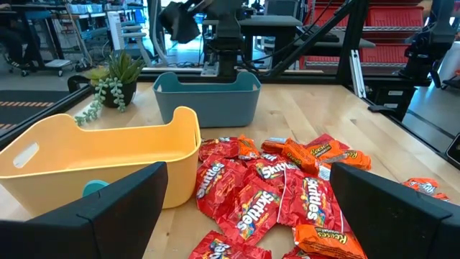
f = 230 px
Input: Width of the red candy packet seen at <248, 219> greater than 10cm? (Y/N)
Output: N
